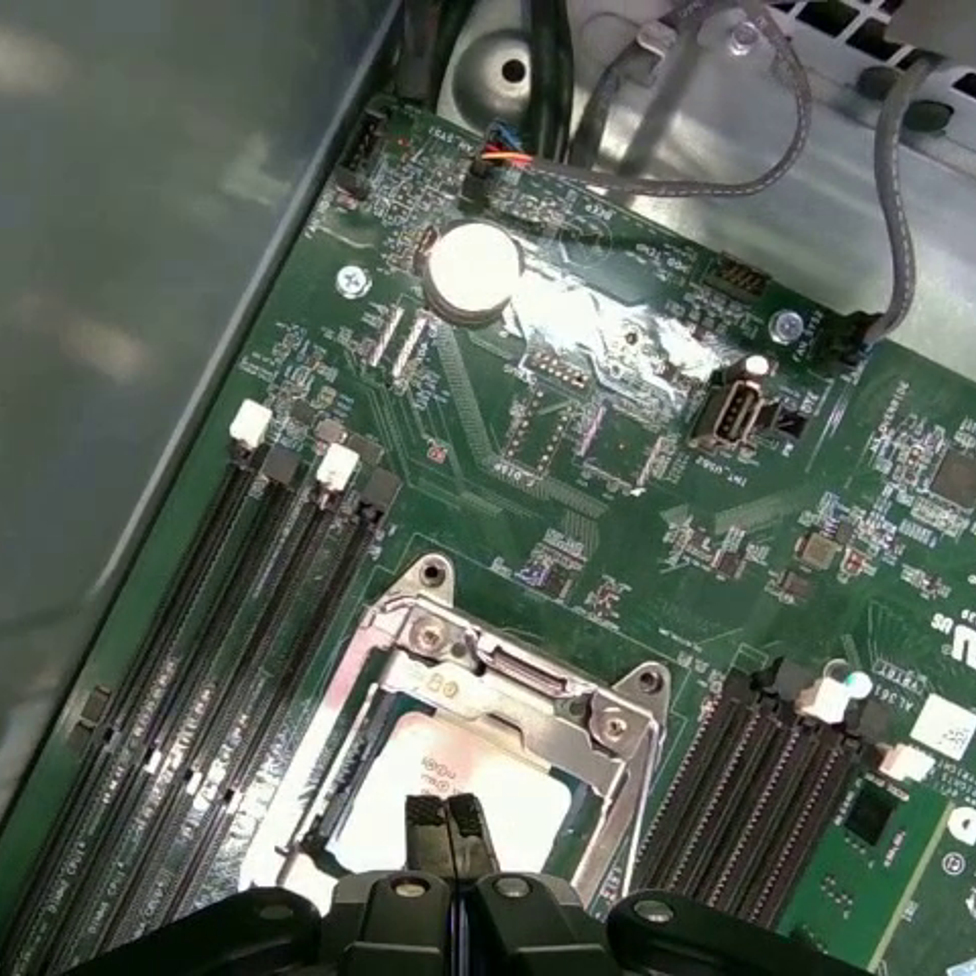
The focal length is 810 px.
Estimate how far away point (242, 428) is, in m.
0.168
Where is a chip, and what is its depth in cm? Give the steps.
Position in the image: (960, 478)
Endpoints: (949, 500), (971, 456)
Size in pixels = √((971 - 949)² + (500 - 456)²) = 49 px
Real size ≈ 1.1 cm
Depth = focal length · real size / size in pixels = 810 · 1.1 / 49 = 18.2 cm
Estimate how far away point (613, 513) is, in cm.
18.6
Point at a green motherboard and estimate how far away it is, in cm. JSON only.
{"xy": [643, 466], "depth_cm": 18.6}
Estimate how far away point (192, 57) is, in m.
0.108
